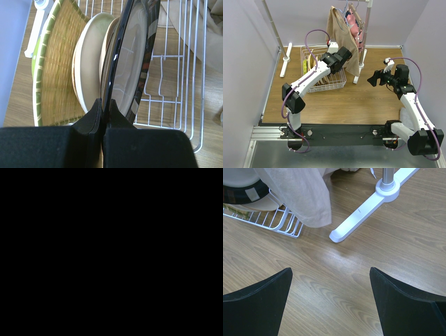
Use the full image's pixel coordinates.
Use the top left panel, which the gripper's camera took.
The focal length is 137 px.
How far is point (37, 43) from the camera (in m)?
0.228
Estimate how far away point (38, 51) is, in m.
0.179
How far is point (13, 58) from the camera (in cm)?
51.4
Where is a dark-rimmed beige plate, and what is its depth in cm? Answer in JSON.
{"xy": [134, 59], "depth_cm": 22.0}
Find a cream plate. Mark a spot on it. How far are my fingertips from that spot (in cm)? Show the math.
Where the fingertips would meet: pixel (106, 102), depth ≈ 14.9 cm
Cream plate: pixel (88, 66), depth ≈ 19.1 cm
Forward = object depth - fingertip depth = 19.1 - 14.9 = 4.2 cm
Right of the fingertips ≈ -2.6 cm
Down from the fingertips ≈ -4.5 cm
Total distance = sqrt(forward^2 + right^2 + down^2) = sqrt(4.2^2 + (-2.6)^2 + (-4.5)^2) = 6.7 cm
